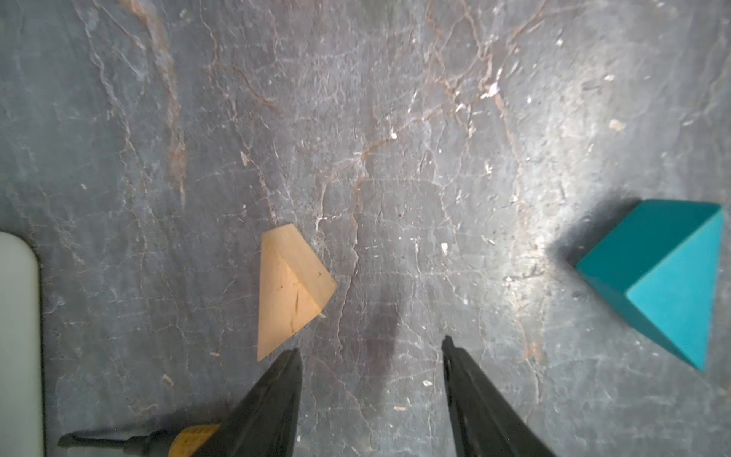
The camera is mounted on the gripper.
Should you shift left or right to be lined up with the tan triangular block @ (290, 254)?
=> That's left.
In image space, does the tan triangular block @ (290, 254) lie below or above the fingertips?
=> In the picture, the tan triangular block @ (290, 254) is above the fingertips.
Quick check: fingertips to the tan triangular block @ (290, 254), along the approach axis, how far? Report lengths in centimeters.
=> Approximately 5.2 cm.
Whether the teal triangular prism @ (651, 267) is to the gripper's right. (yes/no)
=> yes
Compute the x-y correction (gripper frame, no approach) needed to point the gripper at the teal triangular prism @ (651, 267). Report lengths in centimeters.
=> Move 10.4 cm to the right and 3.2 cm up.
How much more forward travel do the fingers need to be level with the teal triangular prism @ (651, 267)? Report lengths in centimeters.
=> Close to 1.4 cm.
